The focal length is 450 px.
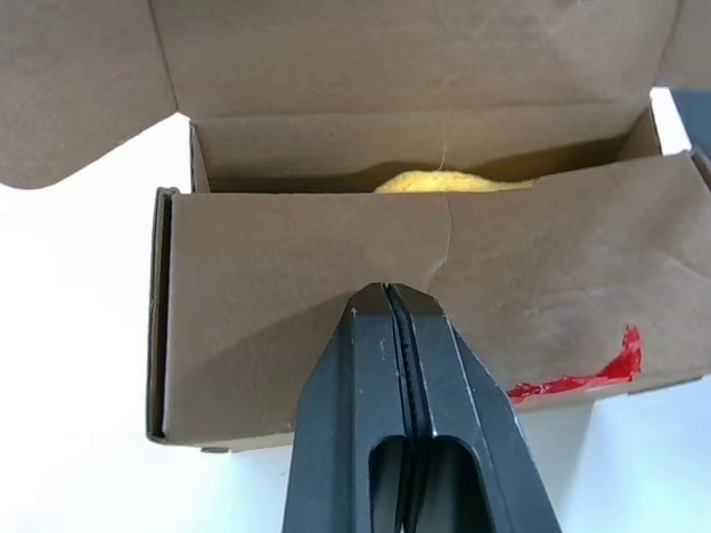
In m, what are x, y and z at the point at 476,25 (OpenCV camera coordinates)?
(0.035, -0.069, 0.127)

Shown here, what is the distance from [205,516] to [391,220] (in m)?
0.100

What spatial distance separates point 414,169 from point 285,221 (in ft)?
0.220

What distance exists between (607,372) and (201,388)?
0.084 m

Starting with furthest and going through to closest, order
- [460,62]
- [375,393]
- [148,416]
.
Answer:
[460,62] > [148,416] > [375,393]

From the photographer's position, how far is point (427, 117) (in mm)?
145

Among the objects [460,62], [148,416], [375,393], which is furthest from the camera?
[460,62]

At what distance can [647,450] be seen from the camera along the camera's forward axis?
0.148m

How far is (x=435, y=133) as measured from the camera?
0.150 m

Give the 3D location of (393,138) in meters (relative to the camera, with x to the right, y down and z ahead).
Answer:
(0.013, -0.043, 0.151)

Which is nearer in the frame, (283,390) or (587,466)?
(283,390)

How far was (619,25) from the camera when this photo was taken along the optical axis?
4.63 inches

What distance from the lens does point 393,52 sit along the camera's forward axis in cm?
12.8

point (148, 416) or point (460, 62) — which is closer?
point (148, 416)

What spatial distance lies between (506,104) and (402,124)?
0.113ft

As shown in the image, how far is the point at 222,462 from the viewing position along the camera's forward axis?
0.128 m

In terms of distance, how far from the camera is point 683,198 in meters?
0.131

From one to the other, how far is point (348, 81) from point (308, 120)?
0.019 meters

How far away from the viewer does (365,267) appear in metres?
0.110

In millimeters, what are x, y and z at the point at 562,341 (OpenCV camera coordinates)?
(51, 18, 110)

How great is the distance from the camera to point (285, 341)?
10.0 centimetres

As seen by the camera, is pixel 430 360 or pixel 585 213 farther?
pixel 585 213

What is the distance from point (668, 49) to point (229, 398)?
0.493 ft
